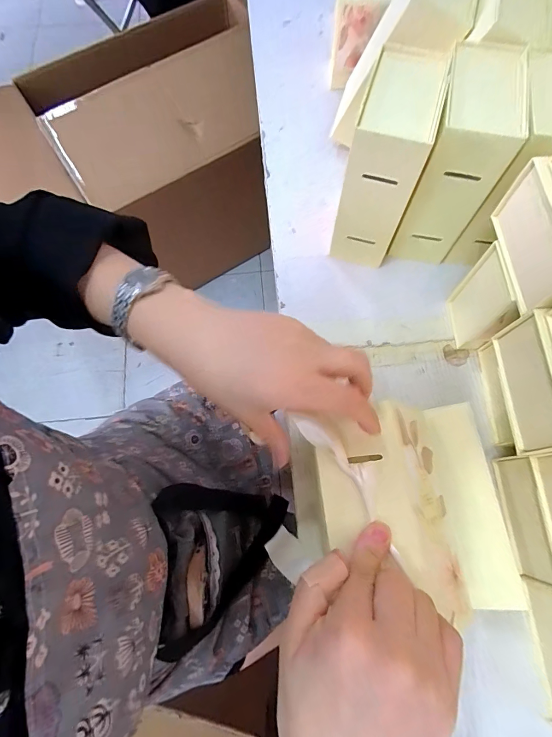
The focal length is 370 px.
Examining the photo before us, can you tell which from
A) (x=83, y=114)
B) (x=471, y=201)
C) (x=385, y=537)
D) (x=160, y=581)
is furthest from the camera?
(x=83, y=114)

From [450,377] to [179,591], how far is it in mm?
353

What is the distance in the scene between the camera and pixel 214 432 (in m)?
0.584

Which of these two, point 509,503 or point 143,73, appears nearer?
point 509,503

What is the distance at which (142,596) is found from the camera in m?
0.268

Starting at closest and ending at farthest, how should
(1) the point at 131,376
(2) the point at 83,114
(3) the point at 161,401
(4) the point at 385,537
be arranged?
(4) the point at 385,537, (3) the point at 161,401, (2) the point at 83,114, (1) the point at 131,376

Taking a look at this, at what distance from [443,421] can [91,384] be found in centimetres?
117.1

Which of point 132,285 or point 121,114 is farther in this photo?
point 121,114

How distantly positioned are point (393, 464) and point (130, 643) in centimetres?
21.3

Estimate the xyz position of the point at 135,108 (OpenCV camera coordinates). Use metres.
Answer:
(-0.328, -0.607, 0.859)

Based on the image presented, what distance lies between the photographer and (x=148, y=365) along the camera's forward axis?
1.183 metres

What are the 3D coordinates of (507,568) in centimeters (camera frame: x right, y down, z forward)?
(18.2, 15.7, 28.8)

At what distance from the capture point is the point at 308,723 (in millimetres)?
167

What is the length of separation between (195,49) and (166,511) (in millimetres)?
1054

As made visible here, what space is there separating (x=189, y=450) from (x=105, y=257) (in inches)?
14.02

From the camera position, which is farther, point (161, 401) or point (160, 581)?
point (161, 401)

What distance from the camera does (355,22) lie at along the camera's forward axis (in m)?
0.442

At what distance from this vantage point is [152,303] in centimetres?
23.6

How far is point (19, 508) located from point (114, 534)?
0.300ft

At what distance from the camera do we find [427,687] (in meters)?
0.169

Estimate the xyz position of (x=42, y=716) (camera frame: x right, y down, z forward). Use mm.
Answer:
(-111, 166, 174)

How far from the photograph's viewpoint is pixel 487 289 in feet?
1.122

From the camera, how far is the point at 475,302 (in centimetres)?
35.6
